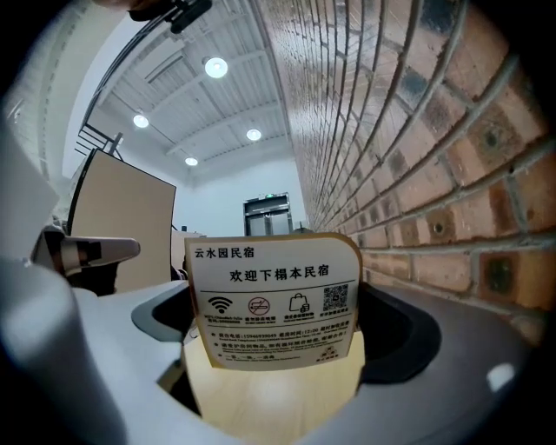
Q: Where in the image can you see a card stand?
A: (273, 299)
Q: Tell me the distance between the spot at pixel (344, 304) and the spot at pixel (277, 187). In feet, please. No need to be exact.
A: approximately 16 feet
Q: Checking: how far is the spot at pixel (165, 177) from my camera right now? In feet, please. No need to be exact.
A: approximately 14 feet
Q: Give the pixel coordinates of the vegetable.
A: can't see any vegetable
